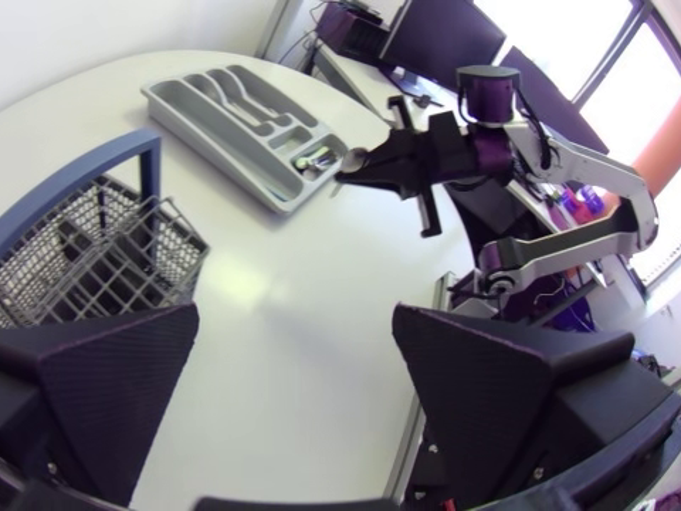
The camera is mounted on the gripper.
Question: How far off is the spot at 239,78 from whoever took this picture? Tell me briefly.
Answer: Close to 0.640 m.

Question: Estimate the distance between the camera and the spot at 419,23. Tell me briefly.
Answer: That's 0.990 m.

Question: Could you check if the spot at 128,41 is closer to the camera than 0.41 m? Return a boolean.
Answer: false

Question: Distance, the spot at 419,23 to the spot at 128,41? Tell me briefly.
Answer: Best guess: 1.030 m.

Question: Estimate how far from the lens the spot at 378,280 is. Tell me briefly.
Answer: I'd say 0.518 m.

Question: Can you tell if the spot at 324,378 is closer to the camera than the spot at 179,443? Return a boolean.
Answer: false

Question: How far into the scene is the spot at 493,314, counting from the camera? Tell me briefly.
Answer: About 0.470 m from the camera.

Question: In the actual world, the spot at 324,378 is how far from the spot at 179,443? Tell me briefly.
Answer: 0.188 m

